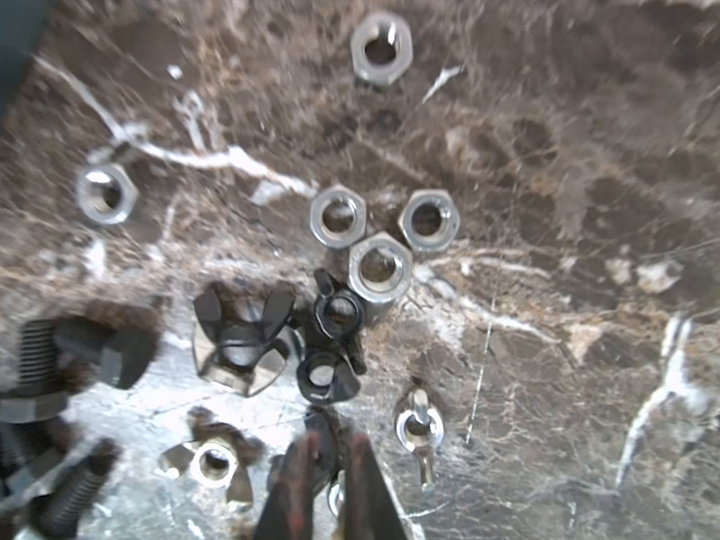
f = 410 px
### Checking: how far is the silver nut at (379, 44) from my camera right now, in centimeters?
Around 15.1 cm.

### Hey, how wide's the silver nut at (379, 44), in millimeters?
Around 22 mm.

